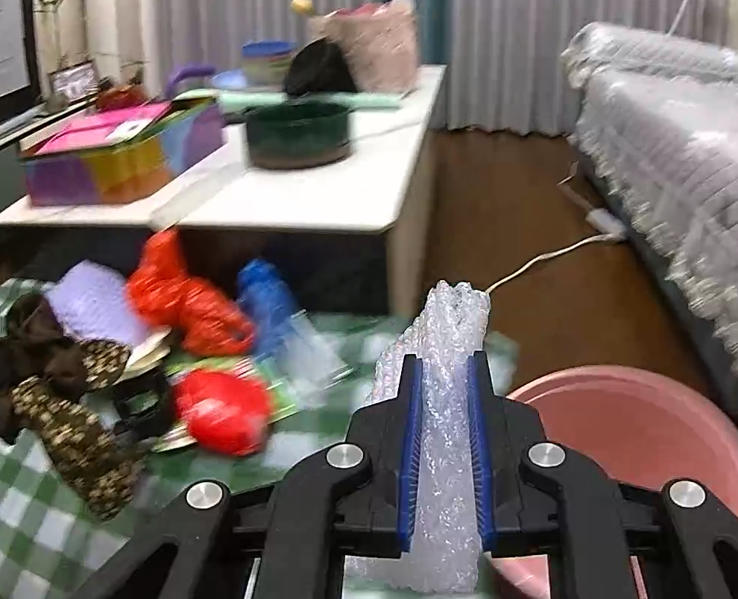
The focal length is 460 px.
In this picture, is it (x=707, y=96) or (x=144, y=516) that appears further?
(x=707, y=96)

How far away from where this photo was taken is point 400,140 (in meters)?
0.607

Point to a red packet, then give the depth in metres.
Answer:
(221, 411), 0.319 metres

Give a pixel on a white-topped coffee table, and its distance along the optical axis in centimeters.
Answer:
(310,195), 45.3 centimeters

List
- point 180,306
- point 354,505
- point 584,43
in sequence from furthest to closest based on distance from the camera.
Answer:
point 584,43 → point 180,306 → point 354,505

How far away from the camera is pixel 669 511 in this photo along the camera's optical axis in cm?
5.9

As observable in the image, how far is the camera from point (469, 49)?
6.169ft

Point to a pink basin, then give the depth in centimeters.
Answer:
[660,433], 37.8 centimeters

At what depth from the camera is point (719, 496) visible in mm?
292

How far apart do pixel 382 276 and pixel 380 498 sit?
347 mm

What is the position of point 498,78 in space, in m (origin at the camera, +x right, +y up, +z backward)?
(0.592, 1.050, -1.933)

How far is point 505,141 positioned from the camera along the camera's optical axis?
6.495ft

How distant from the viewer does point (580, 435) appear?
1.414 feet

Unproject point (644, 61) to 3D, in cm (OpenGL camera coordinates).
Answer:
(97.5, 86.1, -127.2)

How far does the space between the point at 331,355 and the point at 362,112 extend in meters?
0.518

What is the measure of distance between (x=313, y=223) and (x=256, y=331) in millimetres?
110

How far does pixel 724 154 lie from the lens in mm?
576

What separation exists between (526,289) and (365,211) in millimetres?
690

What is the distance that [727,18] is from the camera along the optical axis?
1.381m

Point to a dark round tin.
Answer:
(299, 135)

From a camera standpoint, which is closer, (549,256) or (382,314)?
(382,314)

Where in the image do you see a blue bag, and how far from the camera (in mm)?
(265,299), 395 mm

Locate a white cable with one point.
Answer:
(542,257)
